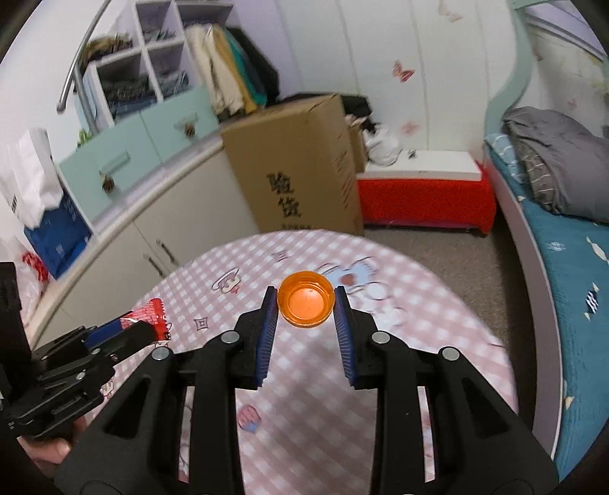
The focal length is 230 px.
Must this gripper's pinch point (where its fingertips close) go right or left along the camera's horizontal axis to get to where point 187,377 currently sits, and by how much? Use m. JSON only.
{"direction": "left", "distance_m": 0.043}

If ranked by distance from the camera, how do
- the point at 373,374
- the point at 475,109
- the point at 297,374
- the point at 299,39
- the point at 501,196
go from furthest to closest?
1. the point at 299,39
2. the point at 475,109
3. the point at 501,196
4. the point at 297,374
5. the point at 373,374

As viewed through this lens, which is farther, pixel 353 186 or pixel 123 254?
pixel 353 186

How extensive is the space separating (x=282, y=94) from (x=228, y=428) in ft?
4.971

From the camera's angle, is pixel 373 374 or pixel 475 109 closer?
pixel 373 374

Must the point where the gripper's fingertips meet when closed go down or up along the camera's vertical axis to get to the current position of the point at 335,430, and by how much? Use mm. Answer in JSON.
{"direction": "down", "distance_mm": 138}

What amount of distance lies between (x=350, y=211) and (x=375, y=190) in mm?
249

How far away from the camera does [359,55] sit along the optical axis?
39.68 inches

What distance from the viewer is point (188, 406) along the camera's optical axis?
19.4 centimetres

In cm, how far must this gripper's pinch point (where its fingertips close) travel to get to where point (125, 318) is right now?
15.2

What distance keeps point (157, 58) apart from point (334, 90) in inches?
39.82

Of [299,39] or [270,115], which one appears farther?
[299,39]

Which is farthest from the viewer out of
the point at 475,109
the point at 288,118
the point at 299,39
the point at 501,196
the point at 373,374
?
the point at 299,39

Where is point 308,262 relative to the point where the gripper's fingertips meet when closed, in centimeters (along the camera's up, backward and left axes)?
(-0.3, -20.4, -0.2)

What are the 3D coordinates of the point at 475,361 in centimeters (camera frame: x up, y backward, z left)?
(-12.2, -15.7, -16.3)

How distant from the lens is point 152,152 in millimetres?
712

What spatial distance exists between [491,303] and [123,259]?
57.57 inches

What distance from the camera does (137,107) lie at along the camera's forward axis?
0.616 meters

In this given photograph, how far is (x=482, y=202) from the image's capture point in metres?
0.957

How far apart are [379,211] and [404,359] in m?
1.258

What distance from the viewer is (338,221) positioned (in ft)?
3.214

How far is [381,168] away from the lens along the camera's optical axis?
1.174 metres

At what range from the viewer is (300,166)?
84.9 centimetres

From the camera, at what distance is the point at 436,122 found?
1.108 meters

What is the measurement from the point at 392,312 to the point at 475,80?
138.5 centimetres

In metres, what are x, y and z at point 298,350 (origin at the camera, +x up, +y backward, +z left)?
(-0.125, -0.231, 0.008)

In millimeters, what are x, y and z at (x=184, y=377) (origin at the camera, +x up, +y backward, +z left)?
(-50, -63, 43)
